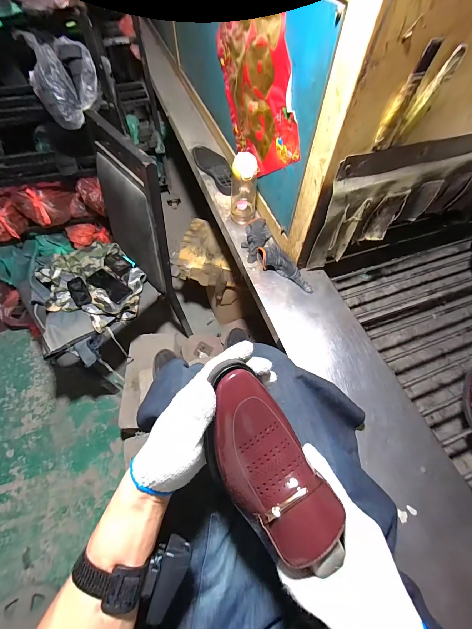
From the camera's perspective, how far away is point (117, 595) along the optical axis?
25.4 cm

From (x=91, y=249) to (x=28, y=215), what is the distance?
531mm

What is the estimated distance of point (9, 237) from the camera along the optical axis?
4.206ft

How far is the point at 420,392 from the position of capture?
2.468 feet

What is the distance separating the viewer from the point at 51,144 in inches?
57.19

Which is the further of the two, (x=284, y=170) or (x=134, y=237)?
(x=134, y=237)

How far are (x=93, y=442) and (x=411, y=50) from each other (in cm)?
149.5

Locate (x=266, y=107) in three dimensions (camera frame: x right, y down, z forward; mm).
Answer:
(72, -491, 628)

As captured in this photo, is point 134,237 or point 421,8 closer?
point 421,8

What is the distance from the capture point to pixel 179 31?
3.714 feet

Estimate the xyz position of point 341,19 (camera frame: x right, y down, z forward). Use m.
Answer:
(0.146, -0.409, 0.368)

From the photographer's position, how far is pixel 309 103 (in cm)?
48.5

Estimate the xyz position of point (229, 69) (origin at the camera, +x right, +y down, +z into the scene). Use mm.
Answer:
(-18, -700, 758)

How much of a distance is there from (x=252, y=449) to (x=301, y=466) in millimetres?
53

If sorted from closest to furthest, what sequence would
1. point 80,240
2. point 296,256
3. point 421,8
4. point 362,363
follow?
point 421,8 < point 362,363 < point 296,256 < point 80,240

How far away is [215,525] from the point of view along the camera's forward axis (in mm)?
385

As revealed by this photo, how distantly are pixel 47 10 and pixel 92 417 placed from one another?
141.7 centimetres

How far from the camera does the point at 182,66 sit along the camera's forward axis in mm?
1233

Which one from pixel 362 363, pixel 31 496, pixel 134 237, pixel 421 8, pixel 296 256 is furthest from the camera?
pixel 31 496

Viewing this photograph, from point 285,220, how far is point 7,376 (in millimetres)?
1506

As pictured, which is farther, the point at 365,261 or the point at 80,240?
the point at 80,240

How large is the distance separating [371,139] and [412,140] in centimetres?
10.1

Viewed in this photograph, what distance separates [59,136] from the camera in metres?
1.420
